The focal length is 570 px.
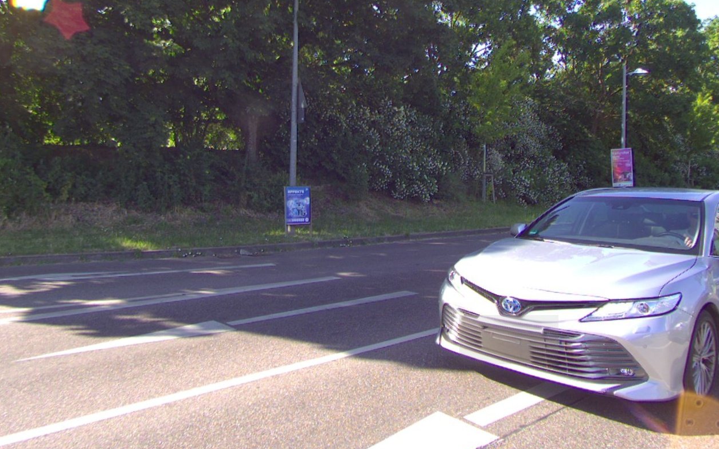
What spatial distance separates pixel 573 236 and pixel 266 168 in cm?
1200

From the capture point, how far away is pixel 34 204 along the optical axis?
12.2 meters

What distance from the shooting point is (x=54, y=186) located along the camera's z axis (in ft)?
42.5

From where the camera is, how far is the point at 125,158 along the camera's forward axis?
13681mm

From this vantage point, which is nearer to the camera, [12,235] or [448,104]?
[12,235]

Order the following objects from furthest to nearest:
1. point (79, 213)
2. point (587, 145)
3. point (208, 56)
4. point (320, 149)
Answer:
1. point (587, 145)
2. point (320, 149)
3. point (208, 56)
4. point (79, 213)

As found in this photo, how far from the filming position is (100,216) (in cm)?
1280

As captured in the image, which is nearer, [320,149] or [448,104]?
[320,149]

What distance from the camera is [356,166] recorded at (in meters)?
18.3

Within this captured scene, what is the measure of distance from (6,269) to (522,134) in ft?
75.1

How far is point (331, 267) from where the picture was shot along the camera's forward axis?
388 inches

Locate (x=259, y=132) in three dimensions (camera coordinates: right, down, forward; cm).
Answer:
(-336, -298, 1870)

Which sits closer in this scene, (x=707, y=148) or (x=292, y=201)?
(x=292, y=201)

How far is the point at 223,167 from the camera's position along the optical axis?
54.3 feet

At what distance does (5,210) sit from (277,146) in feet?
28.3

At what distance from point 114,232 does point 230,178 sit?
5.26m

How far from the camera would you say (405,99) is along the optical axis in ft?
85.4

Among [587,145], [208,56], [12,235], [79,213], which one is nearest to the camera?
[12,235]

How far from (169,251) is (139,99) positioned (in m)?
4.21

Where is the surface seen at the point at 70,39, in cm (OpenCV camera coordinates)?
(-595, -366, 1099)

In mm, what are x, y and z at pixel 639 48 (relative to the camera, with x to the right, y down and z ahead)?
(14272, -8700, 30089)

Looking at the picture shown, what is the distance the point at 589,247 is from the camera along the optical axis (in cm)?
473

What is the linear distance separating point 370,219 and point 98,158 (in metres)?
8.18
